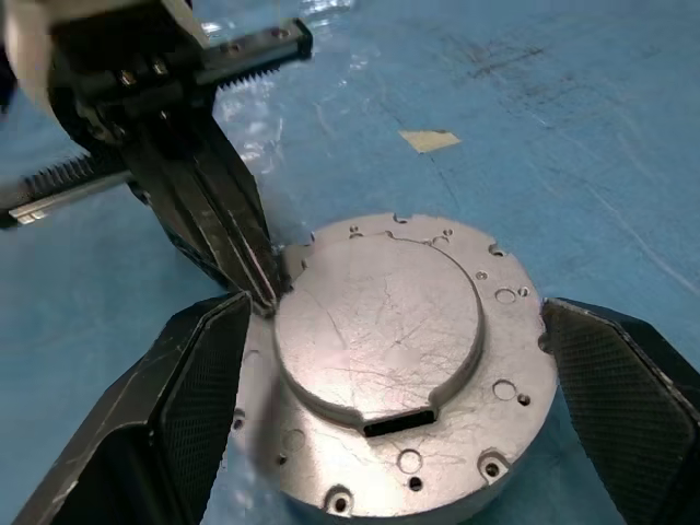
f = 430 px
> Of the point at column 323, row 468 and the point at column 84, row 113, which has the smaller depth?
The point at column 323, row 468
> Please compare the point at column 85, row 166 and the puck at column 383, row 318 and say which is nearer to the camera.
The puck at column 383, row 318
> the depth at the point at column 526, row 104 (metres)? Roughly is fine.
Approximately 0.25 metres
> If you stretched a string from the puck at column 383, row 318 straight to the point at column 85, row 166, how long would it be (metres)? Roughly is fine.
Approximately 0.12 metres
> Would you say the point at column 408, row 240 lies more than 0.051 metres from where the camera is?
Yes
